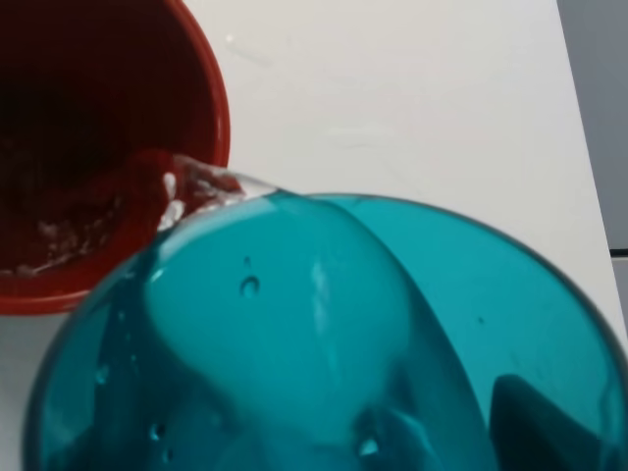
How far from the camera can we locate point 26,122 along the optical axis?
0.19 metres

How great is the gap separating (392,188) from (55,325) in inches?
5.83

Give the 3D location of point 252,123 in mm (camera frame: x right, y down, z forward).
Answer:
(-25, -45, 238)

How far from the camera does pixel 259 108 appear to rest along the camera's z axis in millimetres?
239

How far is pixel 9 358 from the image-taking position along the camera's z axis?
7.69 inches

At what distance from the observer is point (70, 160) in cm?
19.7

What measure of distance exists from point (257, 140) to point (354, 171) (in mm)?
47

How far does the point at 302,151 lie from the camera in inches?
9.75

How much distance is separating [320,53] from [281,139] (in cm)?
4.1

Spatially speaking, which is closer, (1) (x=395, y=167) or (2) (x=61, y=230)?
(2) (x=61, y=230)

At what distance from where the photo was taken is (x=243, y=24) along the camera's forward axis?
0.24m

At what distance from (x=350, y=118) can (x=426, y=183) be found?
0.162ft

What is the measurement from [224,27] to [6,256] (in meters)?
0.12

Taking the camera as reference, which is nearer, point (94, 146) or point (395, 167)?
point (94, 146)

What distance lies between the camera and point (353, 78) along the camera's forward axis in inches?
10.19

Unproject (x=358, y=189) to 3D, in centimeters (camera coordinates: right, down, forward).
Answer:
(1.9, -2.1, 26.2)

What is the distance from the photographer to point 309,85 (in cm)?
24.9

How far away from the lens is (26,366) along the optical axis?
19.7 cm

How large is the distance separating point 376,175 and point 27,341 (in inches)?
5.98

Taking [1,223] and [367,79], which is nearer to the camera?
[1,223]

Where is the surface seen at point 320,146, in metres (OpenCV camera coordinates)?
(0.002, -0.038, 0.252)
